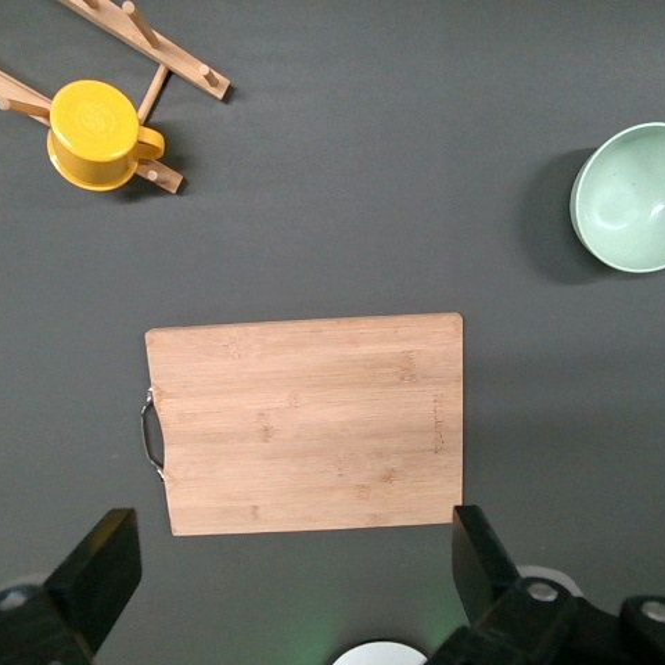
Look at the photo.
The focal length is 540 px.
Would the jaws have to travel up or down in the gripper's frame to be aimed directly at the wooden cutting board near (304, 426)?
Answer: Down.
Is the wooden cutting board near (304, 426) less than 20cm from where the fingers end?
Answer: No.
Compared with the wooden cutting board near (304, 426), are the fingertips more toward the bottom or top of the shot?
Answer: Bottom.
